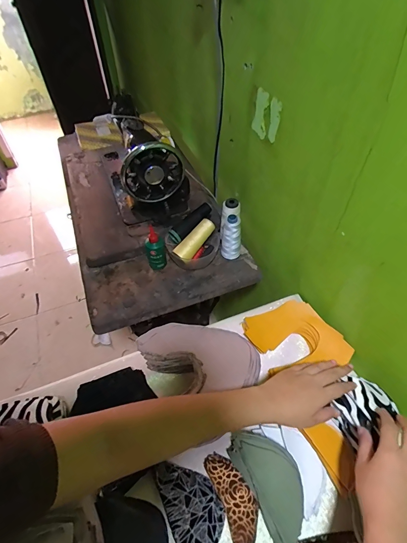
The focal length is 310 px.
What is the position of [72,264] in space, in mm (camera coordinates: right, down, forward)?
(-717, -39, 1709)

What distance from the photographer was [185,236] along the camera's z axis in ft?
2.308

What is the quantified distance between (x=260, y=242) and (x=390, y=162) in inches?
16.57

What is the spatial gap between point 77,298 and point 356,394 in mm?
1338

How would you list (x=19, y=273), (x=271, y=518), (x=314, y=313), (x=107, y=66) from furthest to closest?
(x=107, y=66) > (x=19, y=273) > (x=314, y=313) > (x=271, y=518)

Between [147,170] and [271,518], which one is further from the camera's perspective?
[147,170]

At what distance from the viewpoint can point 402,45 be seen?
0.319 meters

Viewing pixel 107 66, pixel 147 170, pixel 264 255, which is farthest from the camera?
pixel 107 66

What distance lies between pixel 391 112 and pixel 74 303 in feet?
4.722

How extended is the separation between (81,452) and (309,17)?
0.600 m

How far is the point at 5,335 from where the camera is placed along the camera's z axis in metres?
1.442

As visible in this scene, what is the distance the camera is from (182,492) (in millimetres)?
438

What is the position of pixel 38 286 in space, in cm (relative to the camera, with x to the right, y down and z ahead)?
(-86.9, 8.0, 165.3)

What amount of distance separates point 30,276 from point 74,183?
1019 millimetres

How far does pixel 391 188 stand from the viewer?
38.3 cm

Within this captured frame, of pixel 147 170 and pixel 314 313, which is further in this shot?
pixel 147 170

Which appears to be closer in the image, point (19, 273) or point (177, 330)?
point (177, 330)

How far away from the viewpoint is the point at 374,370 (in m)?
0.503

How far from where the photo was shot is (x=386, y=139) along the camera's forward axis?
0.371m

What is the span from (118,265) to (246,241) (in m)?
0.338

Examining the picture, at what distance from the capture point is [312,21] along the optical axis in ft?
1.408

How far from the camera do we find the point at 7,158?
2230mm

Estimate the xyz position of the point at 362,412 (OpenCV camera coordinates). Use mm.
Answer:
(230, 205, 454)
